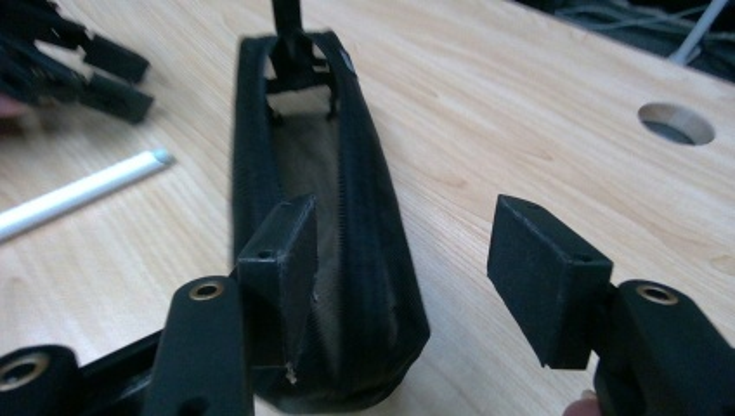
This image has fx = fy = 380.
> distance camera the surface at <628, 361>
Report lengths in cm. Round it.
6 centimeters
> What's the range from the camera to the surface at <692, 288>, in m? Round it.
0.19 meters
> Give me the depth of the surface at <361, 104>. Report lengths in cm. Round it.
18 centimeters
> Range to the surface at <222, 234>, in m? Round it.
0.21 meters
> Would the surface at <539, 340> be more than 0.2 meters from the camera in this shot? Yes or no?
No
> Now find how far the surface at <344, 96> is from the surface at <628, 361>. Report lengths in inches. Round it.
6 inches
